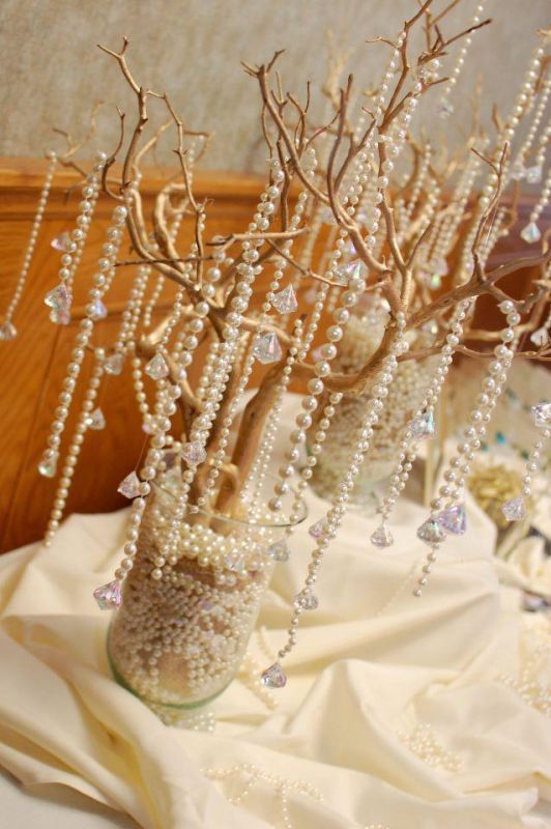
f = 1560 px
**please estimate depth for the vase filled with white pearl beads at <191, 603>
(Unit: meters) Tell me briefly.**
Close to 1.39 m.

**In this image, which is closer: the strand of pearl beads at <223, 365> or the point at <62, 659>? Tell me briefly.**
I'd say the strand of pearl beads at <223, 365>.

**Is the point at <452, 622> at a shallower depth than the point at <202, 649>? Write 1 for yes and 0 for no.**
0

